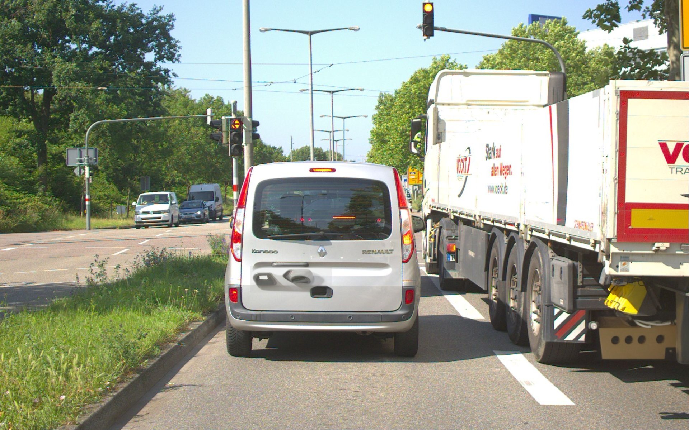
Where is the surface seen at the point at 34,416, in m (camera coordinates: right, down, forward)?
(-1.73, 1.16, 6.93)

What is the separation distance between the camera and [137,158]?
250ft

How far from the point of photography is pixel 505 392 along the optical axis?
9395mm

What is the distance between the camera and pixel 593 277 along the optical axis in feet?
31.1

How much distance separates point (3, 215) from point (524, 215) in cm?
4620

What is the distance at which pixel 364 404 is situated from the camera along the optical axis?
29.5 ft

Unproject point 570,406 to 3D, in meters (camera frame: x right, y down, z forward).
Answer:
(1.61, 1.38, 8.69)

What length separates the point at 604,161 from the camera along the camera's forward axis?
8119 mm

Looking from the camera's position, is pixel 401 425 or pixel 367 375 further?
pixel 367 375

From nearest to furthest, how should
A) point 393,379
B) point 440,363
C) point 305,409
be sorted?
1. point 305,409
2. point 393,379
3. point 440,363

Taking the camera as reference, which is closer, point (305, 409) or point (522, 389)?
point (305, 409)

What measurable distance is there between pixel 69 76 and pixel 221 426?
66506 millimetres

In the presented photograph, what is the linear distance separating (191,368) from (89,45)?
66.1 meters

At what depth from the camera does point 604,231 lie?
824 cm

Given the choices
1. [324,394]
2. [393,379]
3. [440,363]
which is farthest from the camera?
[440,363]

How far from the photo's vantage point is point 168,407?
870 cm

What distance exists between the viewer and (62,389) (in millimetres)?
7531

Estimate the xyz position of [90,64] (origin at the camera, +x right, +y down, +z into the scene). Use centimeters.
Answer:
(-1524, -879, 7438)

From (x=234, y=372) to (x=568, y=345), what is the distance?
281cm

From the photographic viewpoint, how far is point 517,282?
1270 centimetres

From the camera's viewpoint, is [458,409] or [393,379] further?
[393,379]

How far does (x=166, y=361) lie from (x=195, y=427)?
2.16m

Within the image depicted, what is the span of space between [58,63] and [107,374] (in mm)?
67895
